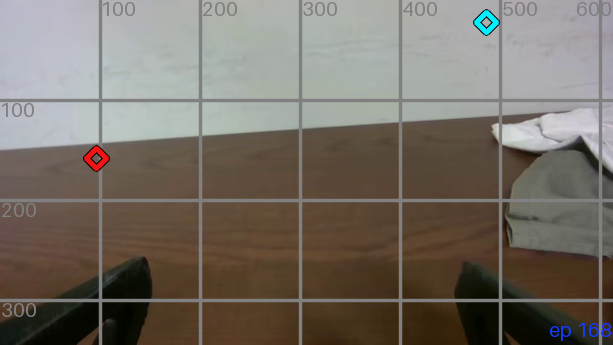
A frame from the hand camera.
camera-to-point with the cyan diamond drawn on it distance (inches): 19
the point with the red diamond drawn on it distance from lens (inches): 23
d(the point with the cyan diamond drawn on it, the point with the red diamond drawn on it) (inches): 28
